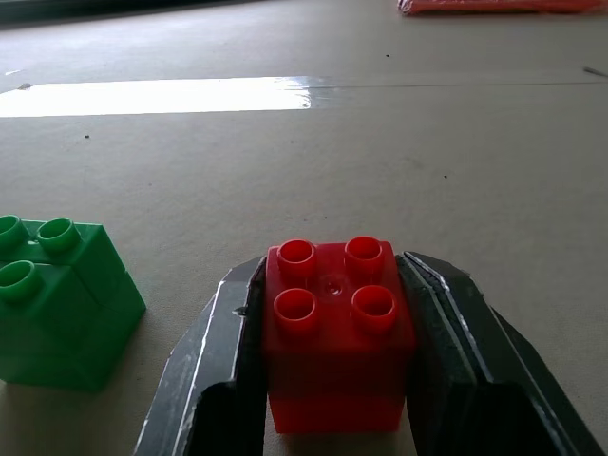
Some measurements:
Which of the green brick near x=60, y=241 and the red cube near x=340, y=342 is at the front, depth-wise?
The red cube is the nearer one.

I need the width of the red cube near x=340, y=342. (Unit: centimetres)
My estimate is 2.8 centimetres.

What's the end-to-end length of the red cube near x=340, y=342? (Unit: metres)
Looks like 0.043 metres.

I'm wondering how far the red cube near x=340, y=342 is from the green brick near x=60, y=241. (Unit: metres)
I get 0.071 metres.

